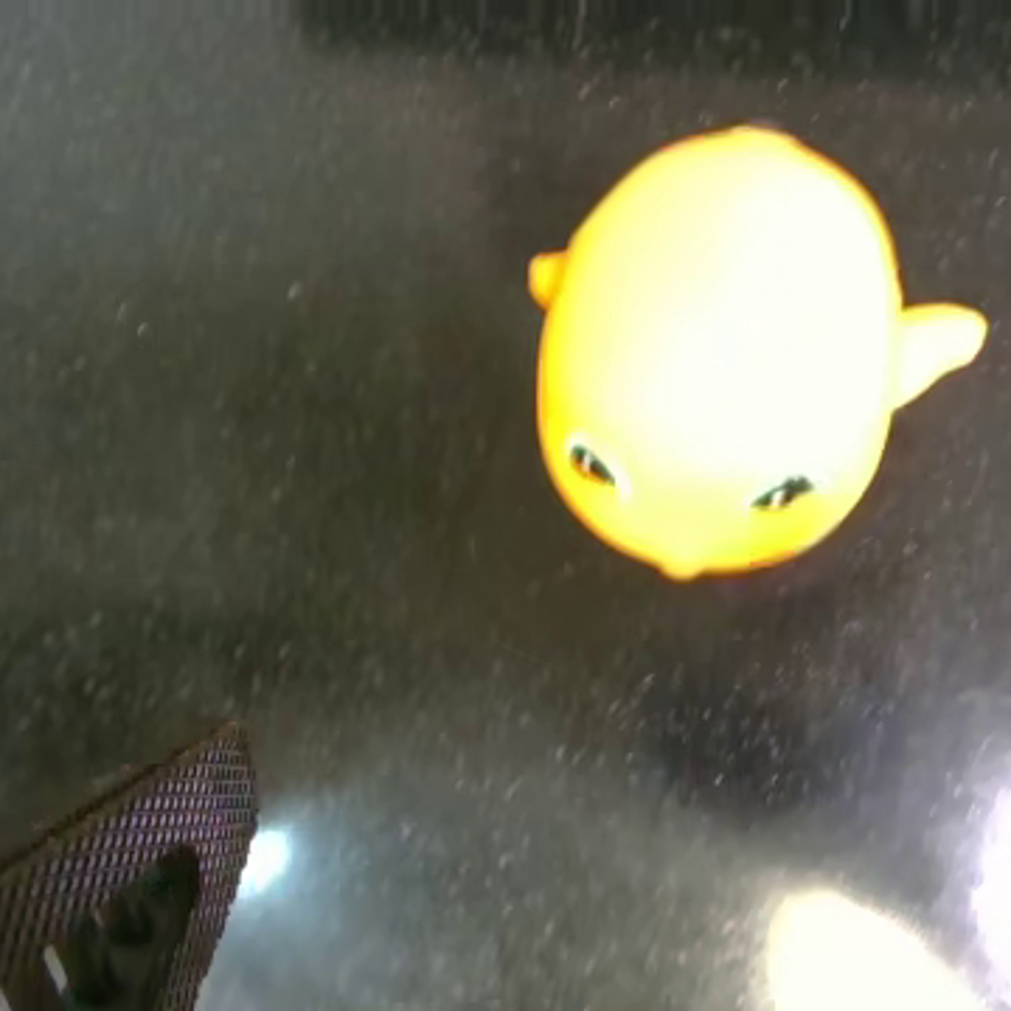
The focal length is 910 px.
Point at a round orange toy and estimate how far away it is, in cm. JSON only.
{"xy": [737, 349], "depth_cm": 12.8}
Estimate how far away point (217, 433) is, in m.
0.288
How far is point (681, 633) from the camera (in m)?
0.258
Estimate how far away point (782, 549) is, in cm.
14.7
